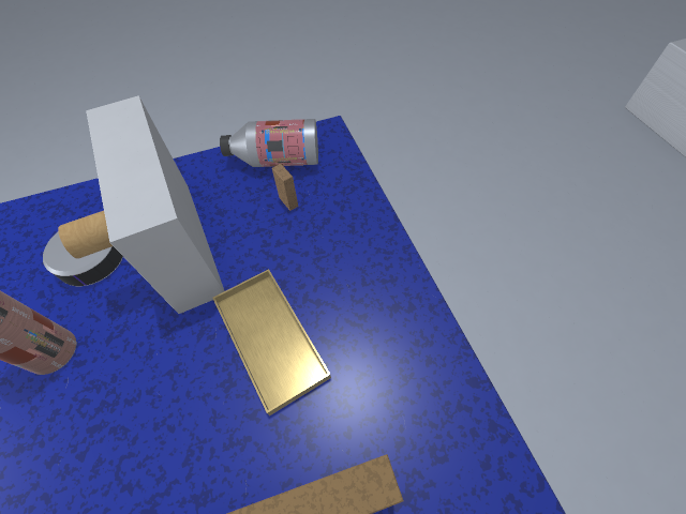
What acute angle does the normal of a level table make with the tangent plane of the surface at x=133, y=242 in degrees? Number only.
0
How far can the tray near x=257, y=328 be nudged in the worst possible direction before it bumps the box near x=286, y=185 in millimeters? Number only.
105
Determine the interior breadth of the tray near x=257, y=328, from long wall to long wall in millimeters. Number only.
70
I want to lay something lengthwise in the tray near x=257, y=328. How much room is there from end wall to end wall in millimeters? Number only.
148
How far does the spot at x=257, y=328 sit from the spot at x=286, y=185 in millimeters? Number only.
187
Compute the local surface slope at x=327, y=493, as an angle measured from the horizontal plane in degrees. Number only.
0
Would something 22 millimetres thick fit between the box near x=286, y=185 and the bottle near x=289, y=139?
Yes.
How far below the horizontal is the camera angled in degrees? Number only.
58
